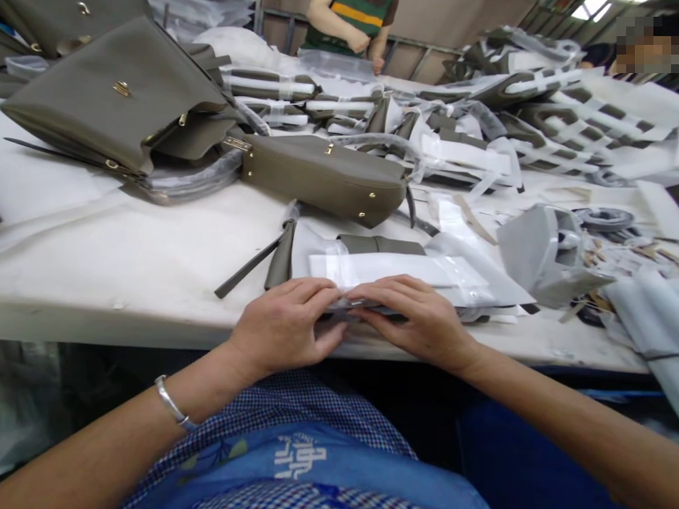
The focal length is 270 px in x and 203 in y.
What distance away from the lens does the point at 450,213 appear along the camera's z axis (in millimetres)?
589

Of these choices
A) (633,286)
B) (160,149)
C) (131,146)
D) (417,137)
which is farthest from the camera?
(417,137)

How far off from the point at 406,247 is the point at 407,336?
0.585 ft

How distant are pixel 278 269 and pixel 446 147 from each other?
54.6cm

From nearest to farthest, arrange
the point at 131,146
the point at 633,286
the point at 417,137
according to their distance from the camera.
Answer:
the point at 131,146 < the point at 633,286 < the point at 417,137

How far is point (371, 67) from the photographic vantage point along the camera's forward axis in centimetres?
122.9

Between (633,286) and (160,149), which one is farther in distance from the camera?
(633,286)

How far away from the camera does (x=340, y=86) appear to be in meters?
1.066

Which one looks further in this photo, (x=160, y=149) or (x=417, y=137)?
(x=417, y=137)

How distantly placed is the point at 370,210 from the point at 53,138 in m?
0.449

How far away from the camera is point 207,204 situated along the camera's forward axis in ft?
1.369

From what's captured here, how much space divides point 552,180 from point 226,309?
966mm

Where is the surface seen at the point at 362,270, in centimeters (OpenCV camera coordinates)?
(2.7, 2.6, 37.0)

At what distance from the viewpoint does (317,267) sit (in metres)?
0.362

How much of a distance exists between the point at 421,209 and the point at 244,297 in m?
0.446

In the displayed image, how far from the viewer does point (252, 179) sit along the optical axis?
0.469 meters

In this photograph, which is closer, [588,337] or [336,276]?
[336,276]

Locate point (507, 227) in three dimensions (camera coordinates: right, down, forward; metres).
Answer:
(0.337, -0.079, 0.635)

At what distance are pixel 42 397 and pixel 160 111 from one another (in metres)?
0.867

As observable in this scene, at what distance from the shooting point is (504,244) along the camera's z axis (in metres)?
0.601

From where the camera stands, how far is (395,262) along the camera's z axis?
0.398 metres

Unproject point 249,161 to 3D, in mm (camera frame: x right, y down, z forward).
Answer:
(-157, -215, 442)

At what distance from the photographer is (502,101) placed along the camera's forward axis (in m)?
0.762
